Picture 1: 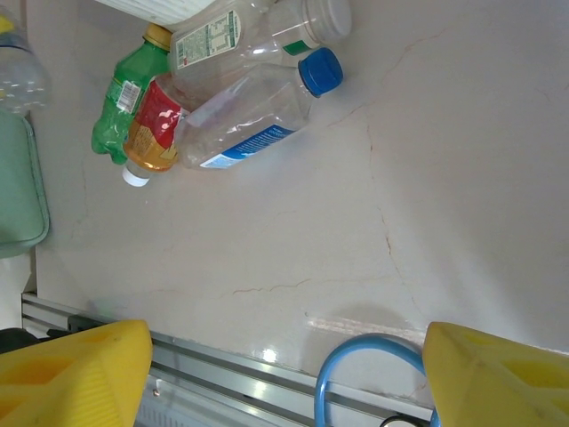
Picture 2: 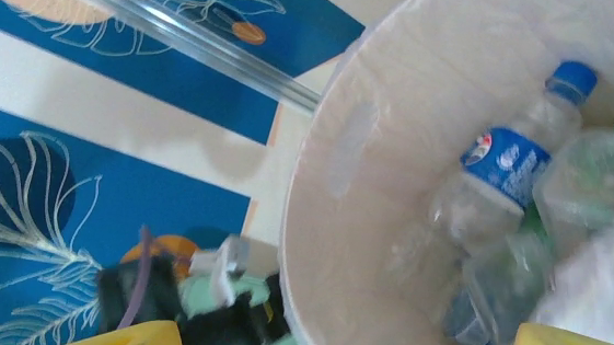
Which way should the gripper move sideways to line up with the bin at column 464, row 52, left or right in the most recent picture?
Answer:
right
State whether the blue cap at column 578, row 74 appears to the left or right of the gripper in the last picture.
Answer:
right
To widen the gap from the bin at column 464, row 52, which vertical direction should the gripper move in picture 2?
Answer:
down
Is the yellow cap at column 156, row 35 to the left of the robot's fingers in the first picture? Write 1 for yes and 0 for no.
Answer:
1
